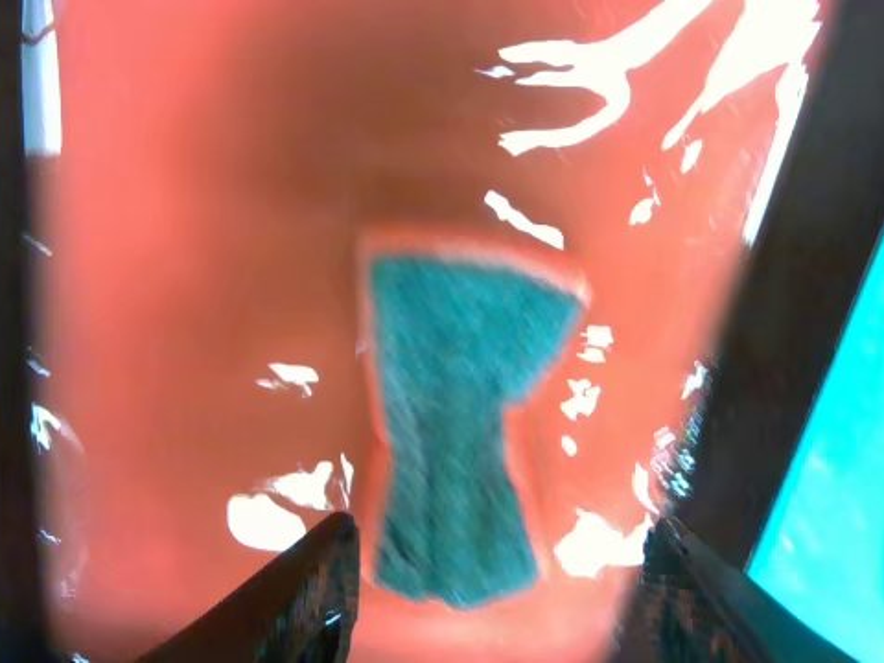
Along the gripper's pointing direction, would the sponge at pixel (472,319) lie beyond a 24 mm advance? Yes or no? Yes.
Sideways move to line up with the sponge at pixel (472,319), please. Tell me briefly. Maybe 6 mm left.
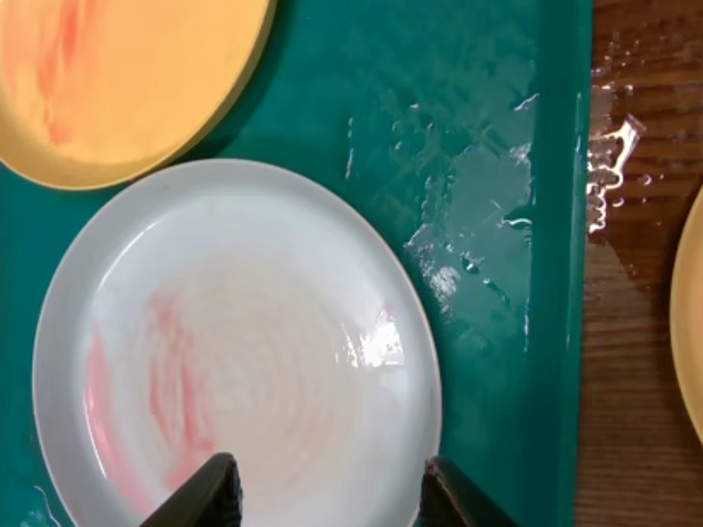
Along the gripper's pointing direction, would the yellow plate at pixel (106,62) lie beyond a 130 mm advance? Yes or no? Yes.
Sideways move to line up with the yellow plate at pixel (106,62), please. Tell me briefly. Maybe 108 mm left.
